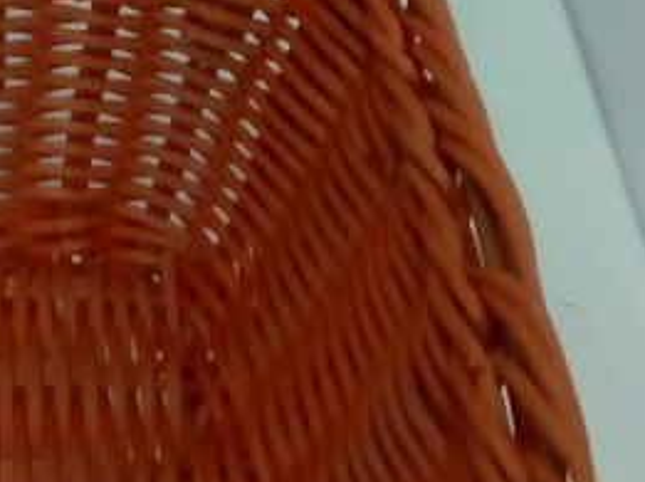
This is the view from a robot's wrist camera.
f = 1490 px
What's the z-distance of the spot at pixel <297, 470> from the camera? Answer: The depth is 29.5 cm.
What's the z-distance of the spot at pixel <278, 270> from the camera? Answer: The depth is 31.8 cm.
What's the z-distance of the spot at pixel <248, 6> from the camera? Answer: The depth is 30.0 cm.
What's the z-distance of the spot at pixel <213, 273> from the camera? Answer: The depth is 34.6 cm.
